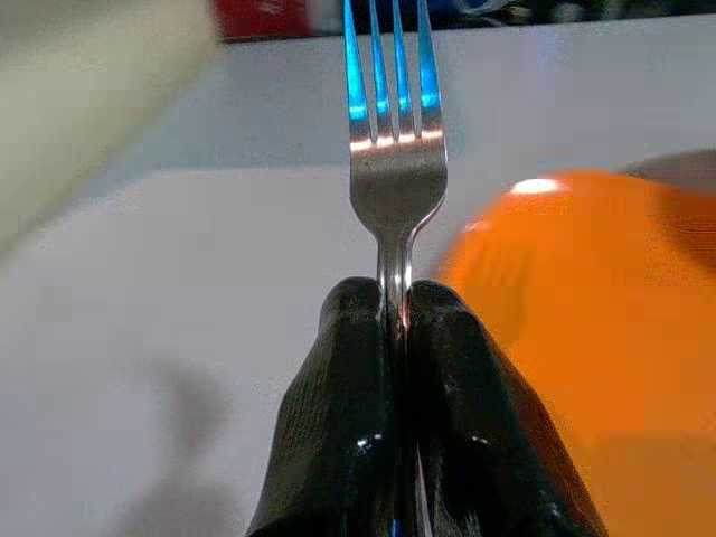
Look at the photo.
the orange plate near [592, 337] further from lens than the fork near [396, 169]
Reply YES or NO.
YES
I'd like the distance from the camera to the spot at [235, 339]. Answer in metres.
about 0.203 metres
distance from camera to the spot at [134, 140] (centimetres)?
about 39.3 centimetres
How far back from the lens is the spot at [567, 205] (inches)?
about 9.1 inches
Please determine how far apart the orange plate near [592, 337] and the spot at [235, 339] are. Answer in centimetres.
about 15.1 centimetres
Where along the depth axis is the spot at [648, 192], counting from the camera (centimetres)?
about 23.4 centimetres
